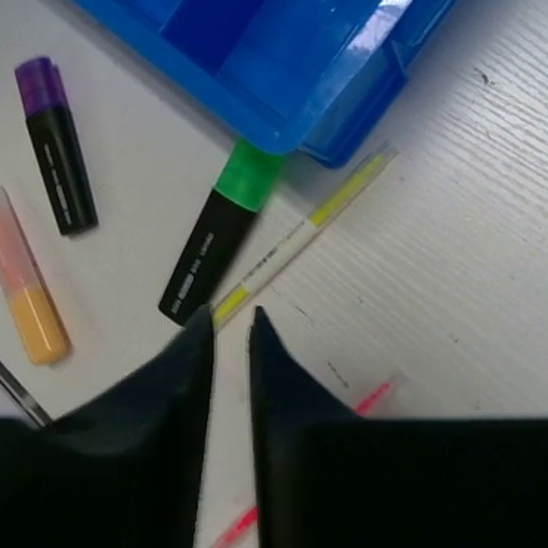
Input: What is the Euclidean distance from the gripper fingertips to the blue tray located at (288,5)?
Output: 7.8 inches
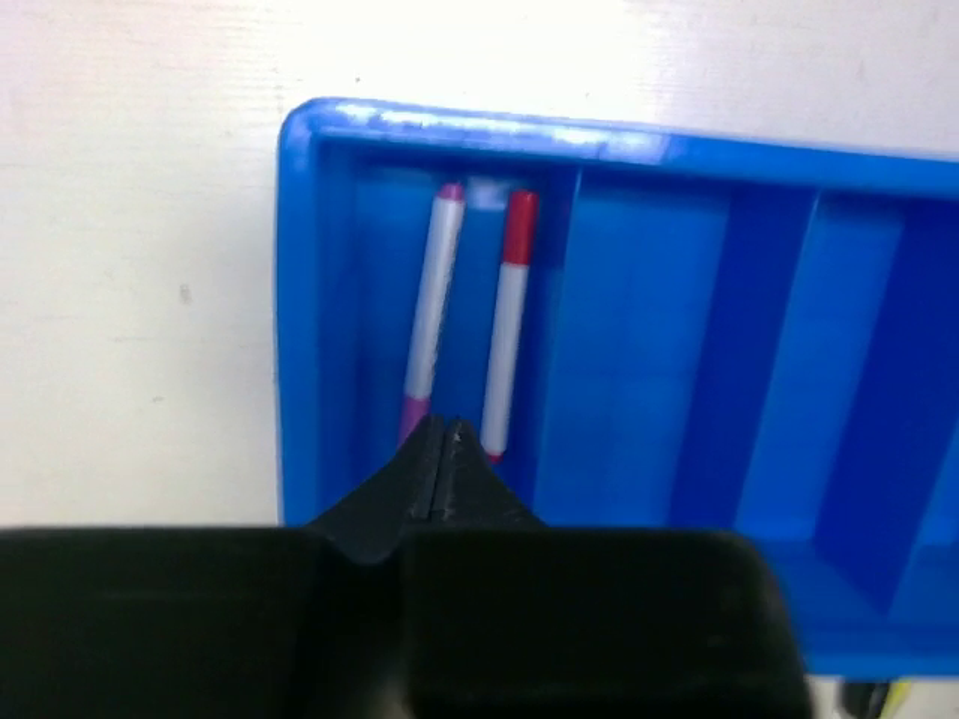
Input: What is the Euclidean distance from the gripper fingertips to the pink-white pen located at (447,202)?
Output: 4.8 inches
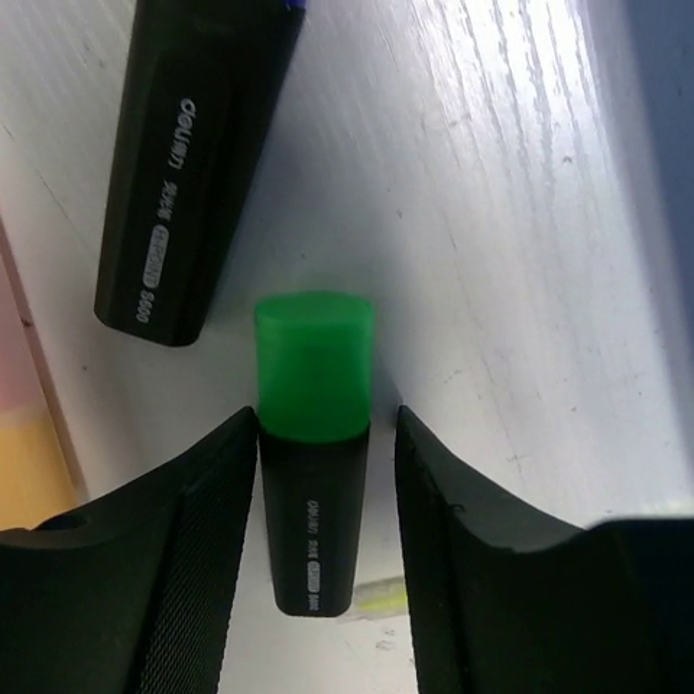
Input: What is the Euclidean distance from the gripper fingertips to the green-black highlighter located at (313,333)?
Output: 1.5 inches
